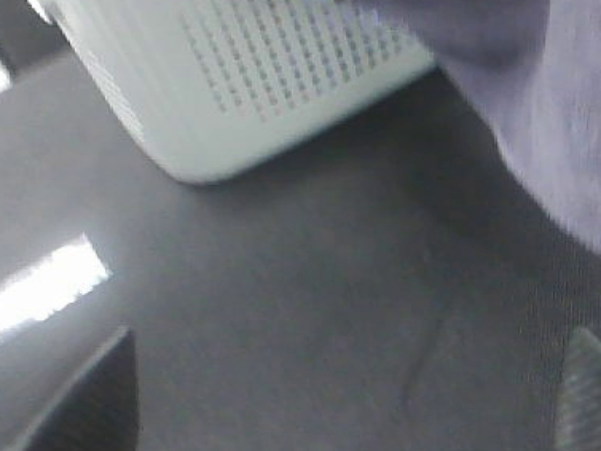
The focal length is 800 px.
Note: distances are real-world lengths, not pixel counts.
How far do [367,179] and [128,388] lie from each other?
35.1 cm

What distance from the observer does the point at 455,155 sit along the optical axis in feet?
1.47

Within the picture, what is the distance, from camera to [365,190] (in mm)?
453

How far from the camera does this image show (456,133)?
463 millimetres

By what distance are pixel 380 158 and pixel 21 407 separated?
387 millimetres

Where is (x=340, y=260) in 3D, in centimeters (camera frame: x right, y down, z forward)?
(2.1, 1.8, 42.1)

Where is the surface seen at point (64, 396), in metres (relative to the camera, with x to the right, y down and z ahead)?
(-0.027, 0.020, 0.096)

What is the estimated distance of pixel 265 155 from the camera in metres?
0.49

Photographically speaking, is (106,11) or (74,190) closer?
(106,11)

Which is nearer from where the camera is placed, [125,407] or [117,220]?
[125,407]

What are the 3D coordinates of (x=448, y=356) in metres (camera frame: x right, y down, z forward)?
(0.066, 0.058, 0.356)

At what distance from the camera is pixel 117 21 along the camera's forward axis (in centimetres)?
38.7

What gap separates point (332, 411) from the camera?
357mm

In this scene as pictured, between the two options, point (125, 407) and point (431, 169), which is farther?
point (431, 169)

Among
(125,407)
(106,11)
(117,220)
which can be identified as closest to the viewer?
(125,407)

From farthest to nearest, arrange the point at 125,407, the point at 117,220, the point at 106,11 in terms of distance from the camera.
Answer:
the point at 117,220 → the point at 106,11 → the point at 125,407

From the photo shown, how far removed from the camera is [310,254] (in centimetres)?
43.1

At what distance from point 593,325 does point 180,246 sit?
0.24 m

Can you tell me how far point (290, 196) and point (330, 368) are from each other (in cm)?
12.8

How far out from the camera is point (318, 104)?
0.47 metres

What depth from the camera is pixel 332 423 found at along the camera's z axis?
353 millimetres

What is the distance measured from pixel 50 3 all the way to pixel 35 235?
0.610ft
